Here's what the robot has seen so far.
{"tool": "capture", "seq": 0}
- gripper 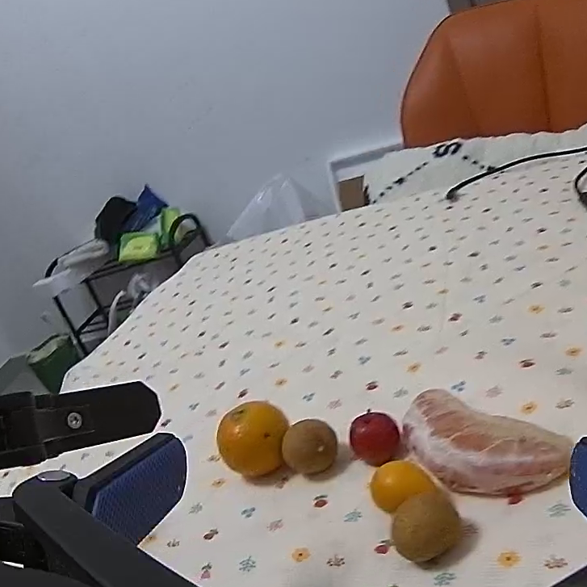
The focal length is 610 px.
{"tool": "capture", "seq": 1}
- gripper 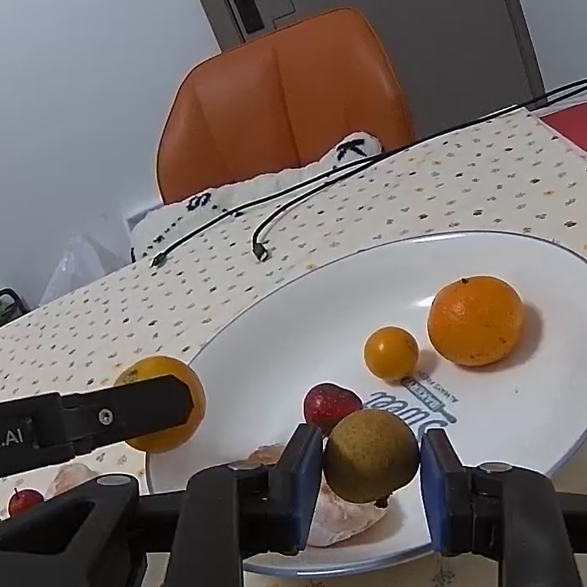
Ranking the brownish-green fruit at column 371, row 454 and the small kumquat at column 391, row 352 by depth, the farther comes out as the small kumquat.
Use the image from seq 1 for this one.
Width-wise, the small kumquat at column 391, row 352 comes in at 2.6 cm.
